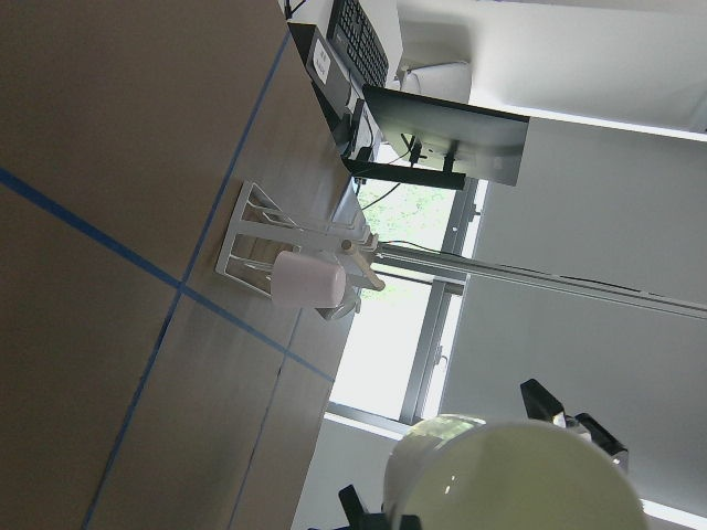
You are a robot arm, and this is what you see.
Operator: How much distance separates the camera from point <78, 135>?
Robot: approx. 43.2 cm
Operator: How much distance separates the camera from point <507, 18>?
Robot: approx. 216.0 cm
Operator: How much distance separates the camera from point <10, 108>?
Robot: approx. 37.0 cm
Operator: How much distance separates the camera from point <152, 484>?
Robot: approx. 64.3 cm
Operator: How much distance separates the camera from point <432, 342>?
Robot: approx. 276.3 cm
Operator: How much distance separates the camera from point <323, 337>?
Robot: approx. 117.7 cm
Operator: How far off is point <61, 509> from whoever took this picture?
Robot: approx. 49.9 cm
